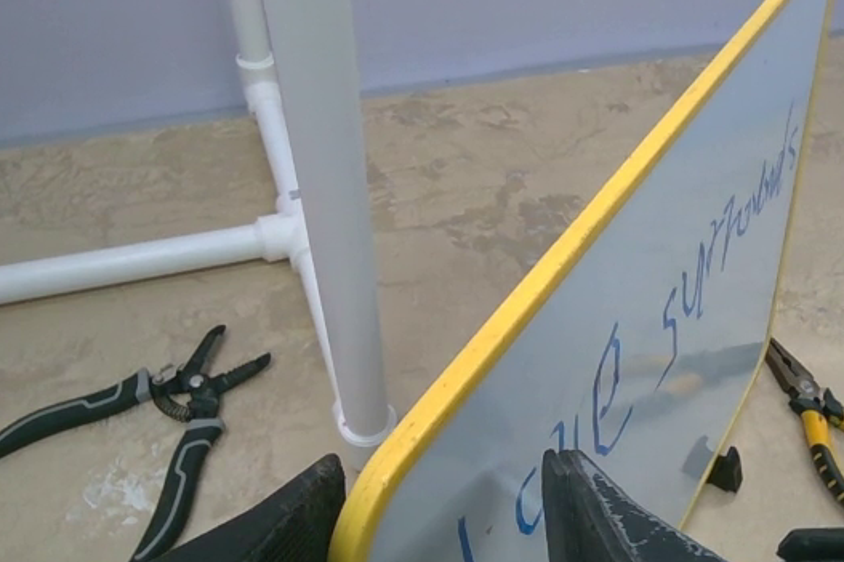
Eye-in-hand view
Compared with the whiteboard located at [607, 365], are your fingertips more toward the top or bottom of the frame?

Bottom

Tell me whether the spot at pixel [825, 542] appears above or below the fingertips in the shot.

Below

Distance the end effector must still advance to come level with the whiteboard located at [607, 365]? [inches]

About 2.2 inches

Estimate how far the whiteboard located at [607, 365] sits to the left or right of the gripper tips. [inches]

Right: 1.7 inches

